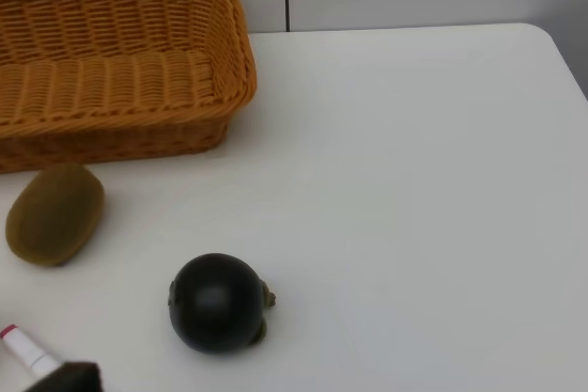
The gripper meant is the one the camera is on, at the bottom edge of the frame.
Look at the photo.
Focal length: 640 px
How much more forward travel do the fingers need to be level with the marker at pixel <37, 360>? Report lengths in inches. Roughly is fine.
10 in.
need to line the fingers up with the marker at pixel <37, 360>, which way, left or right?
Left.
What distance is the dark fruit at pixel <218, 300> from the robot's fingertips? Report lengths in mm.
276 mm.
